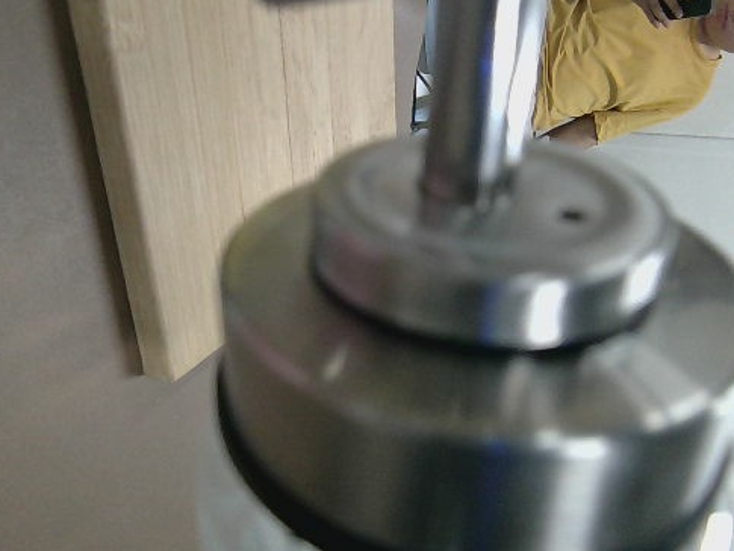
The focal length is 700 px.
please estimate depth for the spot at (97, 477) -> ~28.8 cm.
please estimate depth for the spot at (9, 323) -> ~23.8 cm.
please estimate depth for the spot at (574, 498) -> ~20.8 cm.
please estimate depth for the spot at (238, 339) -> ~23.3 cm.
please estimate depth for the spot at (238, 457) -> ~23.8 cm.
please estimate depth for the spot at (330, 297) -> ~23.3 cm.
